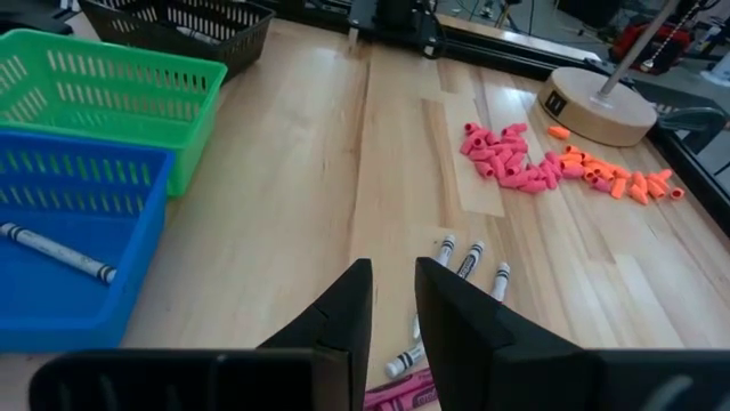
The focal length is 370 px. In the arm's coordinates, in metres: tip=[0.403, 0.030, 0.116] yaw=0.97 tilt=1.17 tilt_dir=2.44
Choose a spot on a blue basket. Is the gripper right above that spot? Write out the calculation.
Blue basket: pixel (82, 186)
Going straight down, the gripper lands at: (333, 408)
Gap right in the image ≈ -0.165 m
Gap up in the image ≈ 0.105 m
Image right, in the arm's axes = (cos(yaw), sin(yaw)) = (cos(0.97), sin(0.97)) = (0.565, 0.825)
Image up, in the arm's axes = (-sin(yaw), cos(yaw)) = (-0.825, 0.565)
Move = gap right × image right + gap up × image up = -0.165 × (0.565, 0.825) + 0.105 × (-0.825, 0.565) = (-0.180, -0.077) m
Goal = tip + move = (0.403, 0.030) + (-0.180, -0.077) = (0.223, -0.047) m
Distance to move = √((-0.180)² + (-0.077)²) = 0.196 m
Lined up (within 0.02 m)? 0.196 ≥ 0.02, so no
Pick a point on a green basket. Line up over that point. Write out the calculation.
Green basket: pixel (84, 89)
Going straight down, the gripper lands at: (333, 408)
Gap right in the image ≈ -0.220 m
Gap up in the image ≈ 0.215 m
Image right, in the arm's axes = (cos(yaw), sin(yaw)) = (cos(0.97), sin(0.97)) = (0.565, 0.825)
Image up, in the arm's axes = (-sin(yaw), cos(yaw)) = (-0.825, 0.565)
Move = gap right × image right + gap up × image up = -0.220 × (0.565, 0.825) + 0.215 × (-0.825, 0.565) = (-0.302, -0.060) m
Goal = tip + move = (0.403, 0.030) + (-0.302, -0.060) = (0.101, -0.030) m
Distance to move = √((-0.302)² + (-0.060)²) = 0.308 m
Lined up to begin with (within 0.02 m)? 0.308 ≥ 0.02, so no
